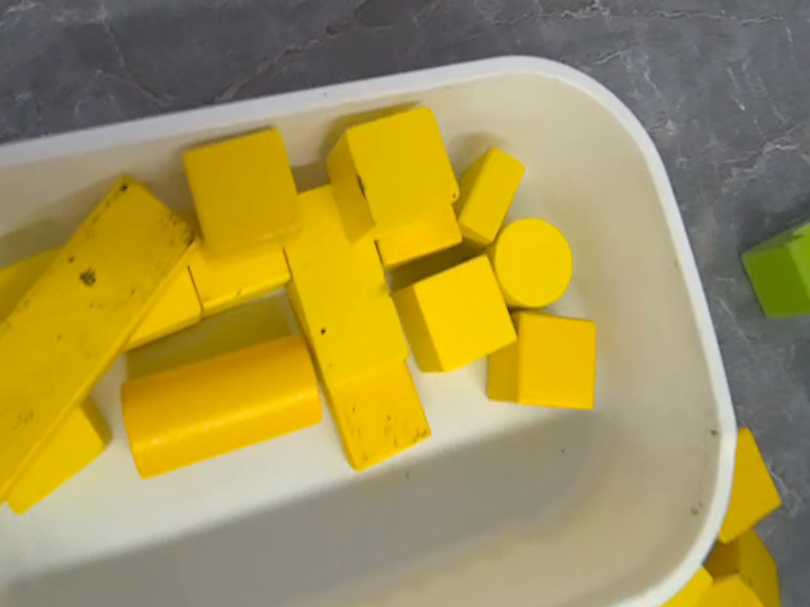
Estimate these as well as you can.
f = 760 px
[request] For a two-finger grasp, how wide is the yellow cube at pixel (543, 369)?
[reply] 3.5 cm
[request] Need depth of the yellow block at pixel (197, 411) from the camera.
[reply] 23.6 cm
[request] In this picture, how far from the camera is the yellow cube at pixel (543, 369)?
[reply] 26.2 cm
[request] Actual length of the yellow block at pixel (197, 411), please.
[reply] 5.9 cm
